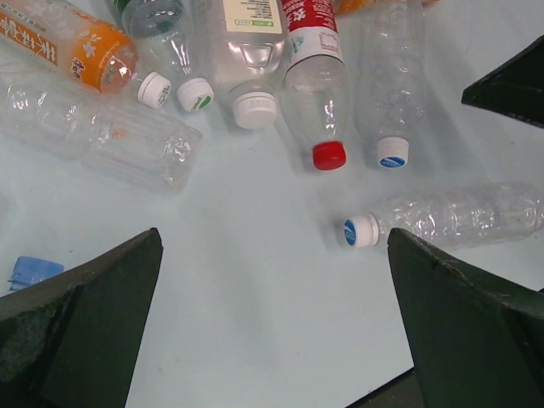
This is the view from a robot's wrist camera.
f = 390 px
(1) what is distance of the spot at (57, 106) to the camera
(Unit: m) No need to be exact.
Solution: I'd say 0.31 m.
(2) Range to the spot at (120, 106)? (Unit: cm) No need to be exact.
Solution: Maybe 33 cm.
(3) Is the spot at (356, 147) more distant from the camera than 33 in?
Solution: Nope.
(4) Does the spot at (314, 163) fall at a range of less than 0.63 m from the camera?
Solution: Yep.
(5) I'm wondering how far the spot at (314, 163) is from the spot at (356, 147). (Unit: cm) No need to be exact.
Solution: Close to 7 cm.
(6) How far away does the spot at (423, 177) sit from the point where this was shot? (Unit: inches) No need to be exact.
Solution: About 17 in from the camera.
